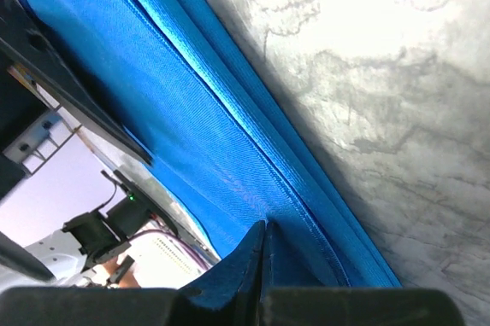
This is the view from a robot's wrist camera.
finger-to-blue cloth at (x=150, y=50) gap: 3.3 inches
